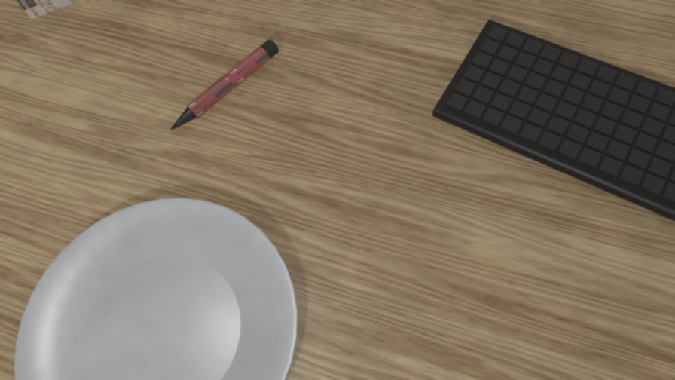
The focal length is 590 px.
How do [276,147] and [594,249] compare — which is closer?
[594,249]

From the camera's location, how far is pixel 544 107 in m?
0.56

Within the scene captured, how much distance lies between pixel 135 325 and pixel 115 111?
23.8cm

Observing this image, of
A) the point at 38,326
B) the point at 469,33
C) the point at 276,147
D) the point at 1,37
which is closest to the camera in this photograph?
the point at 38,326

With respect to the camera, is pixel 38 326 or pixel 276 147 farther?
pixel 276 147

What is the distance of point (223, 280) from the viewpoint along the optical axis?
531mm

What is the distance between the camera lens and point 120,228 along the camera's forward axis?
1.806 feet

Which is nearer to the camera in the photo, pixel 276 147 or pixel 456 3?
pixel 276 147

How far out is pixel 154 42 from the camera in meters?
0.67

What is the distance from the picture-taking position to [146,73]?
25.54 inches

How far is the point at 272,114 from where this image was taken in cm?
61.0

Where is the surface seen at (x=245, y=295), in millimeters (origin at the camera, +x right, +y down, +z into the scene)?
(-81, 93, 519)

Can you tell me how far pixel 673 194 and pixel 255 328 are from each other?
38.2 centimetres

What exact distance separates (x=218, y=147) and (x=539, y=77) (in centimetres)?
32.8

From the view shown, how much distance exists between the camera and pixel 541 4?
642mm

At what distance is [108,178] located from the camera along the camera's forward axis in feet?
1.95

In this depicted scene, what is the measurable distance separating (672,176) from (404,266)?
0.25 m

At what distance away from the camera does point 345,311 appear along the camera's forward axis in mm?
513

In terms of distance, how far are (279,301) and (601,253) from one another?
284mm

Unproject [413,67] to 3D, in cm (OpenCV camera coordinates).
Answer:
(8.1, -12.9, 62.0)

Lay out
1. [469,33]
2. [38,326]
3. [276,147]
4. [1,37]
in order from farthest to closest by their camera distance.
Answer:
[1,37], [469,33], [276,147], [38,326]

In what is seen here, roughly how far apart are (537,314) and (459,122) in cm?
19.3

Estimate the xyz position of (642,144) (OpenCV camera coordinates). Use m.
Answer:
(0.279, -0.042, 0.539)
